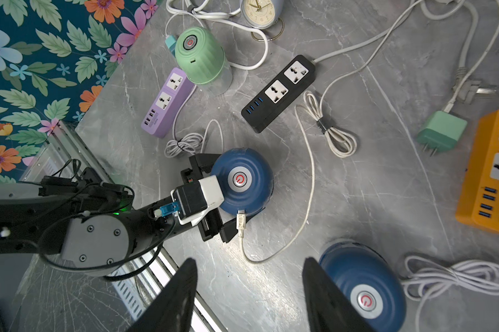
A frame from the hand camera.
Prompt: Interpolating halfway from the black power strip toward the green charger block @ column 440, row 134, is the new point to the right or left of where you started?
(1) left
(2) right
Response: 2

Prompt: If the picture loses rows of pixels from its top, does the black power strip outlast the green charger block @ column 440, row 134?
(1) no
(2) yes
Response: 1

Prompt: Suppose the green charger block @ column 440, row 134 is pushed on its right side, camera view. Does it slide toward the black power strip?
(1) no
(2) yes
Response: 2

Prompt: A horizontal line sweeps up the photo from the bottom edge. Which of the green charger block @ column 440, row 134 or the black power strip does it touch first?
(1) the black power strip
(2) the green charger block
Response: 2

